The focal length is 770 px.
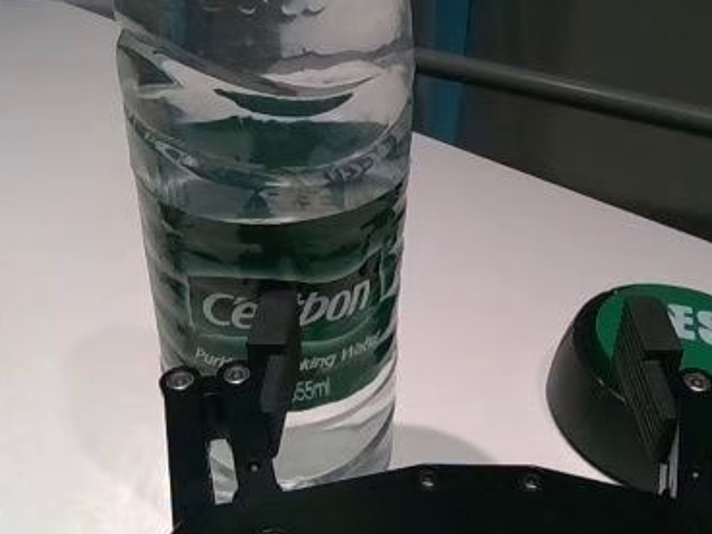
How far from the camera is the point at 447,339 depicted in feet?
1.048

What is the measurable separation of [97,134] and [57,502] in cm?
29.2

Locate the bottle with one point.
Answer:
(266, 118)

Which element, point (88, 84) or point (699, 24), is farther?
point (699, 24)

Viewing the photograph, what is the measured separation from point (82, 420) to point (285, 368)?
15.6 cm

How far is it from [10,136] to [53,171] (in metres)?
0.063

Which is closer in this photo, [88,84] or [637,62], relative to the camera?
[88,84]

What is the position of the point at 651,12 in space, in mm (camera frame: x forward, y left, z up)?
(762, -308, 266)

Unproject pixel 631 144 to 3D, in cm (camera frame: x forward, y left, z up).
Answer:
(84.3, -31.5, 14.0)

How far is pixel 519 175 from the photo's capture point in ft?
1.432

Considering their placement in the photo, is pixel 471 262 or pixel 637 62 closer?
pixel 471 262

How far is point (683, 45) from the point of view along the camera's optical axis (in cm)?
76.3

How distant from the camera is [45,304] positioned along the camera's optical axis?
0.345 m

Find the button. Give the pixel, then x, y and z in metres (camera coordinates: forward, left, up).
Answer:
(676, 368), at (0.154, -0.066, -0.021)

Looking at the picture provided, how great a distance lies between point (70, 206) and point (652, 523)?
1.219 feet

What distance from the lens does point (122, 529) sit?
0.248 meters

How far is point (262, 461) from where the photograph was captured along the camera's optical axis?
0.451ft

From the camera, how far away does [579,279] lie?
350mm

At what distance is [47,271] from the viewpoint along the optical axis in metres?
0.366
